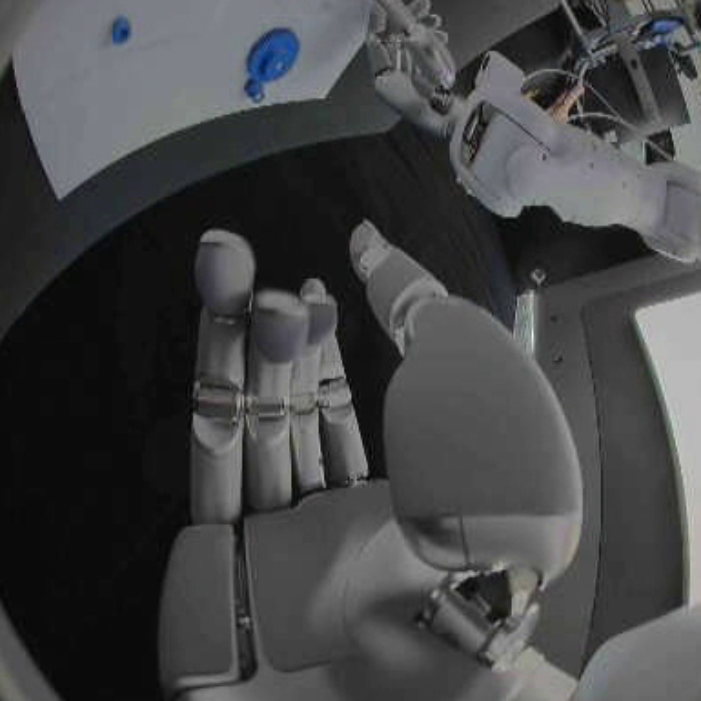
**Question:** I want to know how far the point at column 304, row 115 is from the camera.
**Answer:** 34.9 centimetres

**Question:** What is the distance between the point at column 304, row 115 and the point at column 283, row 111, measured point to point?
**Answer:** 6.4 centimetres

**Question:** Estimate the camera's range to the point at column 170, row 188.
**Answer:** 26.7 centimetres

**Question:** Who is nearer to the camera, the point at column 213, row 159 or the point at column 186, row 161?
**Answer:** The point at column 186, row 161

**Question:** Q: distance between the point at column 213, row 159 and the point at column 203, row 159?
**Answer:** 2.3 centimetres

